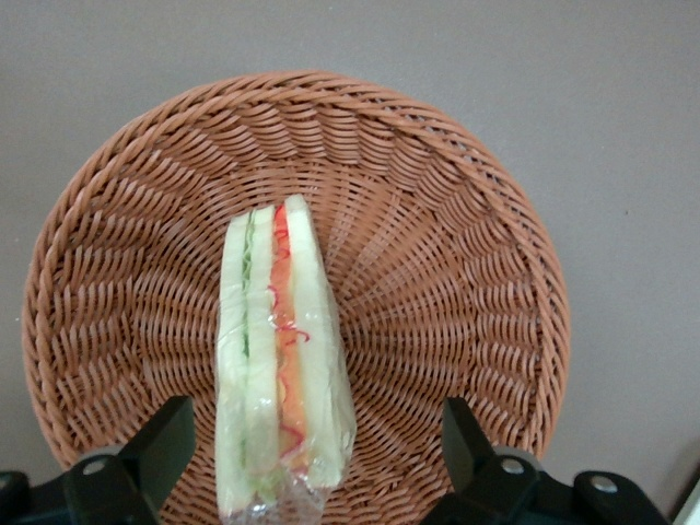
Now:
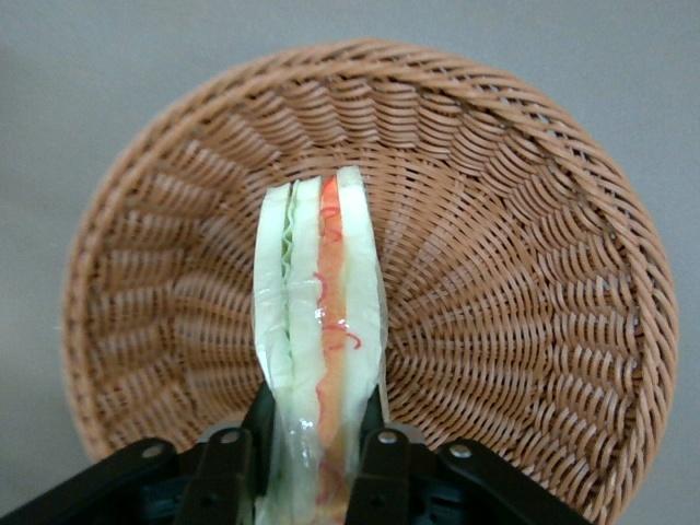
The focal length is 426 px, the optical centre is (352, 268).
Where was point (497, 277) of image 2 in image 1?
[427, 280]
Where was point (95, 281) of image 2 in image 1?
[59, 274]
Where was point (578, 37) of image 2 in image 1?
[500, 76]
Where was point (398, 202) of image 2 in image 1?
[341, 212]
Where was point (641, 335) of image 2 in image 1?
[540, 332]
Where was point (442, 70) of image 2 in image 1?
[377, 100]
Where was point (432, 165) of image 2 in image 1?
[373, 180]
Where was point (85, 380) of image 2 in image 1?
[45, 366]
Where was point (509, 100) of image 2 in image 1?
[433, 128]
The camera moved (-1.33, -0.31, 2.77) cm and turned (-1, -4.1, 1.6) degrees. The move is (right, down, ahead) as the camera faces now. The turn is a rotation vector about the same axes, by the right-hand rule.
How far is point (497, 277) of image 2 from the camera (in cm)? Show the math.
Match in image 1: (427, 280)
Lens distortion: small
Without the rotation = (427, 280) rotated by (1, 4.1, -1.6) degrees = (459, 270)
Disparity in x = 459 − 497 = -38 px
Pixels from centre = 459 − 352 = 107 px
Depth = (focal length × move right − pixels from centre × move ahead) ÷ disparity = (426 × (-1.33) − 107 × 2.77) ÷ (-38) = (-566.58 − 296.39) ÷ (-38) = -862.97 ÷ (-38) = 22.7 cm
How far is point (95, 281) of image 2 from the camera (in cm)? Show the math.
Match in image 1: (59, 274)
Lens distortion: small
Without the rotation = (59, 274) rotated by (1, 4.1, -1.6) degrees = (102, 274)
Disparity in x = 102 − 95 = 7 px, too small to triangulate
Depth ≈ 21.0 cm
